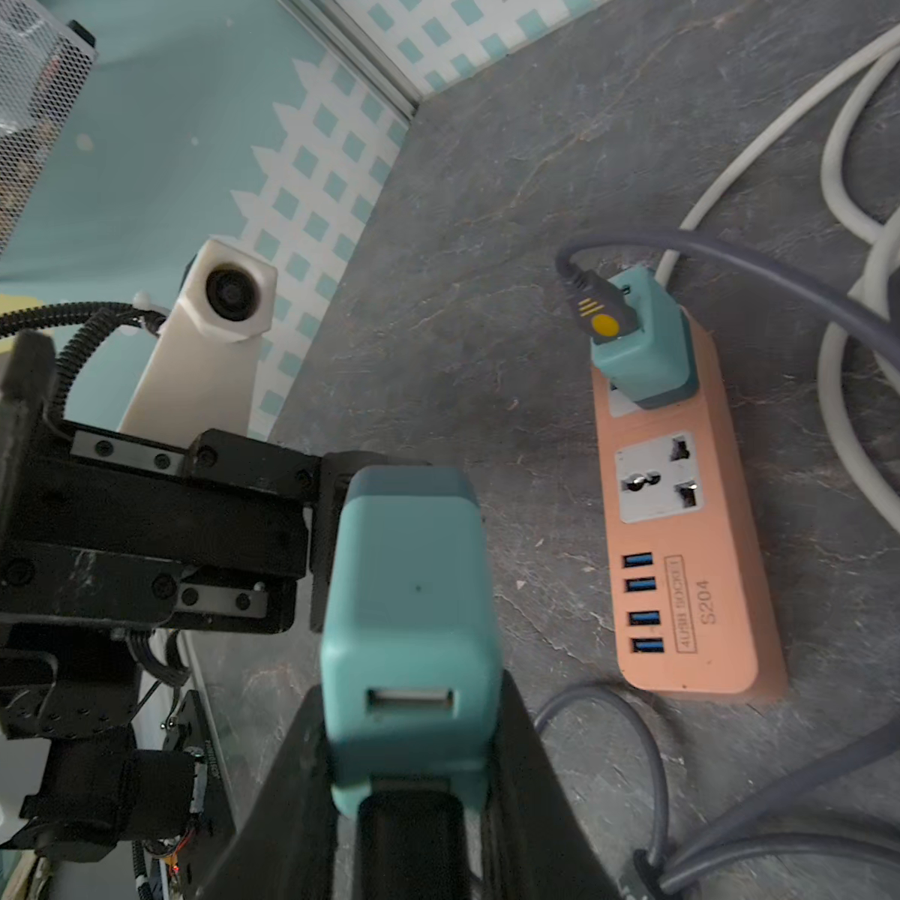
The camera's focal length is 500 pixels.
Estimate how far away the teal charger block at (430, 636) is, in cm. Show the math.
Actual size ≈ 2.5 cm
Edges: (322, 645), (498, 632)
Size in pixels = √((498 - 322)² + (645 - 632)²) = 176 px
Depth = focal length · actual size / size in pixels = 500 · 2.5 / 176 = 7.1 cm
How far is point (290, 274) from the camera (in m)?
0.714
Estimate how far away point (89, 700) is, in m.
0.241
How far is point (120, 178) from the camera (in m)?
0.587
